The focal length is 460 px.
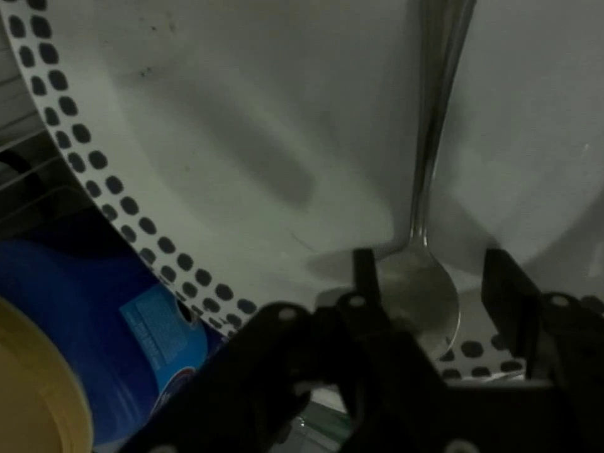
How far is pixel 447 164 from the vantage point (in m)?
0.159

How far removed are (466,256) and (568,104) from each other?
0.065m

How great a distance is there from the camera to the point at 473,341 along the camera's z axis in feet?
0.601

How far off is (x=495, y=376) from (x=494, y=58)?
12.2 centimetres

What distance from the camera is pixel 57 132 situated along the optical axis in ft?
0.676

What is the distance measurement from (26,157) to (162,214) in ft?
0.652

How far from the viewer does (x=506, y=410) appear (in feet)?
0.281

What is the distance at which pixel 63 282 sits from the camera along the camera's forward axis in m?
0.274

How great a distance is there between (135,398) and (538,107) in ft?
0.877

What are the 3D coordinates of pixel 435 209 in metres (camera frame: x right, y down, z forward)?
(0.050, -0.007, 0.170)

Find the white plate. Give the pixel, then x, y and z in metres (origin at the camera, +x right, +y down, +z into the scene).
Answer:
[240, 82], at (-0.024, -0.057, 0.185)

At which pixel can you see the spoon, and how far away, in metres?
(429, 145), 0.156 metres

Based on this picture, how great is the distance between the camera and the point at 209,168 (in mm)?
213

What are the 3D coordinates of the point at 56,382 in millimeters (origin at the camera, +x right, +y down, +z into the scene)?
(-128, 82, 255)

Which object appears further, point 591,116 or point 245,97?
point 245,97

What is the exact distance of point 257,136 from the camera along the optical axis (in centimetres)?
19.5

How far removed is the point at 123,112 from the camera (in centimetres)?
20.8

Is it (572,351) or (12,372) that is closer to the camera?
(572,351)

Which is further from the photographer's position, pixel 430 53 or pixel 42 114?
pixel 42 114
